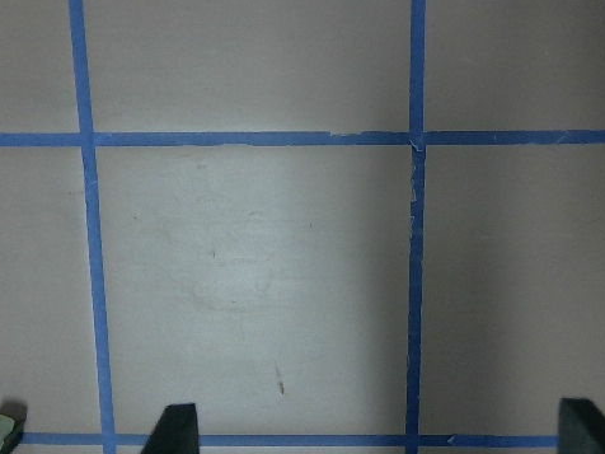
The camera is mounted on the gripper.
how far away is the surface at x=129, y=85 from the camera in this shot
Use centimeters. Round it. Number only. Answer: 42
Which is farther from the spot the photo was taken from, the surface at x=353, y=9 or the surface at x=54, y=328? Answer: surface at x=54, y=328
How far does the surface at x=373, y=225 lie from the point of view of this shot? Use centimeters. Round it. Number only. Answer: 44
Is the gap between the camera and the surface at x=406, y=408 smaller than 32 cm? Answer: no
